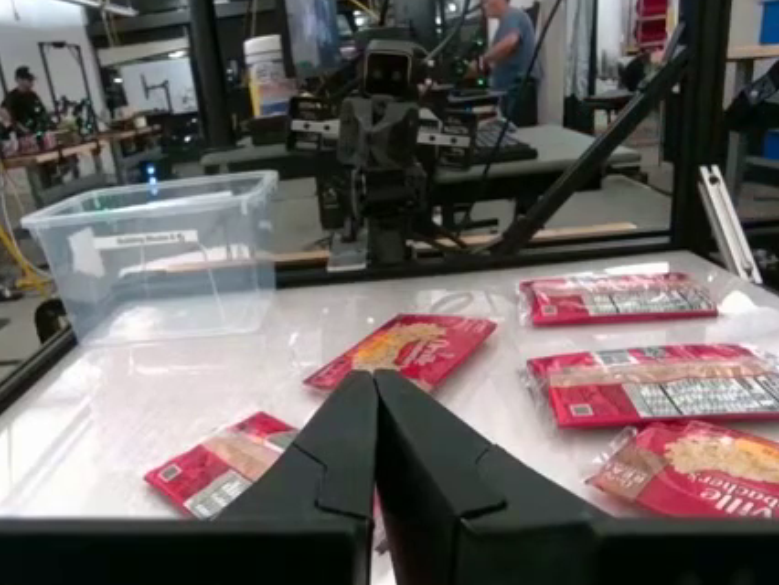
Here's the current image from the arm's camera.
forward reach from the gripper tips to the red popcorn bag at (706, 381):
26.2 centimetres
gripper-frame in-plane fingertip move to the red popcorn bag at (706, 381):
25.2 centimetres to the right, 13.0 centimetres down
